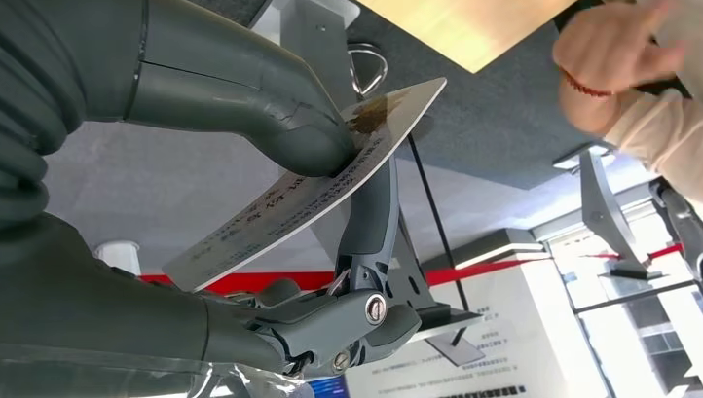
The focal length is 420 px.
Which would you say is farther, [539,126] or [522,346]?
[522,346]

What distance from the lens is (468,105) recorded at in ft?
7.445

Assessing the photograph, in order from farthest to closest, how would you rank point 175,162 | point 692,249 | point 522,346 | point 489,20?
point 522,346, point 175,162, point 692,249, point 489,20

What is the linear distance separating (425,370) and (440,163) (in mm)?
3847

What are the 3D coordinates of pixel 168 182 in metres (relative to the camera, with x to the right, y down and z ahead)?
(-0.940, -0.085, 2.117)

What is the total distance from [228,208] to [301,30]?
1.630 m

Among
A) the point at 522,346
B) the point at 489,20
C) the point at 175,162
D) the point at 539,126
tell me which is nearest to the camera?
the point at 489,20

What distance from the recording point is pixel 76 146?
1654 millimetres

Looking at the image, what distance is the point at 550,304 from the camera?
17.250ft

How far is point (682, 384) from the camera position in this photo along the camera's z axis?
193.41 inches

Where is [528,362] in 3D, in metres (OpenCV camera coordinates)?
(2.066, 1.920, 4.916)

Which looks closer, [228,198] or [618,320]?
[228,198]

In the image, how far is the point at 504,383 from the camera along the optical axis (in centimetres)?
503.2

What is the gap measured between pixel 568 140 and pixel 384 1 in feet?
10.533

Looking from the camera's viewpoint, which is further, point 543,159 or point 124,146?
point 543,159

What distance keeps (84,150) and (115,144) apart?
0.125 m

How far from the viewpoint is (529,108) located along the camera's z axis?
8.254 feet

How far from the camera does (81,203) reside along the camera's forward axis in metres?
2.045

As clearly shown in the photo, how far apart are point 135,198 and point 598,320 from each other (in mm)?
5755

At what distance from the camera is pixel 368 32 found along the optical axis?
5.037ft

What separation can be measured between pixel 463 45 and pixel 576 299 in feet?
20.242

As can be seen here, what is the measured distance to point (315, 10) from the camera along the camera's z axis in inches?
51.34

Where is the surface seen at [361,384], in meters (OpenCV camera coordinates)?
(0.153, 2.859, 6.335)
